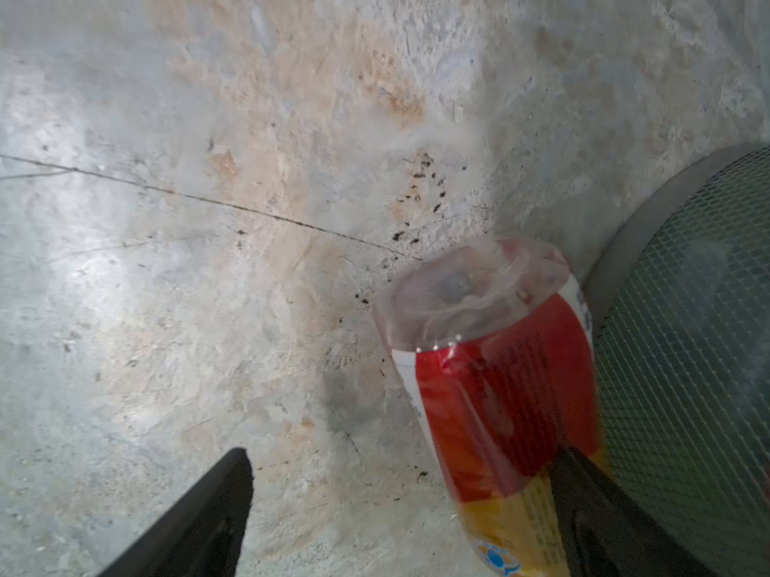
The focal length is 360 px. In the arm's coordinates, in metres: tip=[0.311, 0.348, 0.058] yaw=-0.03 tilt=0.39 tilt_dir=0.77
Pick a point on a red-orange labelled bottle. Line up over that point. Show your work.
Red-orange labelled bottle: at (495, 392)
Where the gripper would land: (360, 378)
Offset right in the image ≈ 0.021 m
Offset up in the image ≈ 0.024 m, after correcting for the viewing angle (in raw pixels, the point is below the landing spot)
Image right, in the arm's axes = (cos(yaw), sin(yaw)) = (cos(-0.03), sin(-0.03)) = (1.000, -0.030)
Image up, in the arm's axes = (-sin(yaw), cos(yaw)) = (0.030, 1.000)
Move = offset right · image right + offset up · image up = 0.021 · (1.000, -0.030) + 0.024 · (0.030, 1.000) = (0.022, 0.023) m
Goal = tip + move = (0.311, 0.348) + (0.022, 0.023) = (0.333, 0.371) m
Distance to move = √(0.022² + 0.023²) = 0.032 m
Already lined up (within 0.02 m)? 0.032 ≥ 0.02, so no
